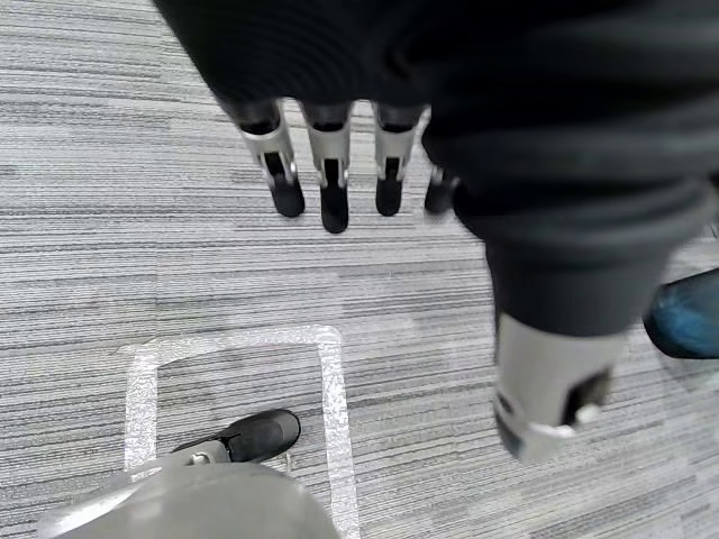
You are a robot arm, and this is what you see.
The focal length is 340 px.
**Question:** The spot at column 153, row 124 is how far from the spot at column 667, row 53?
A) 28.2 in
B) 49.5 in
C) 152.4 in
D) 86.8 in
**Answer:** A) 28.2 in

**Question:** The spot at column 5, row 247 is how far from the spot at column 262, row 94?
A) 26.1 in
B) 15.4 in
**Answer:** A) 26.1 in

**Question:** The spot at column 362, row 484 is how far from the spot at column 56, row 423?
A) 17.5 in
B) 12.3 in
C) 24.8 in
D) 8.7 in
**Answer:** A) 17.5 in

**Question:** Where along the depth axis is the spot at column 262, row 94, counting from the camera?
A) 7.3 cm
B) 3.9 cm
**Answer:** A) 7.3 cm

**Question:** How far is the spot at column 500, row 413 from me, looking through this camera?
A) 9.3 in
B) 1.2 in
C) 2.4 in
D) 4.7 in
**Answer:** C) 2.4 in

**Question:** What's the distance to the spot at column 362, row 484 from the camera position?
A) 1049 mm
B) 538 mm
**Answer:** B) 538 mm

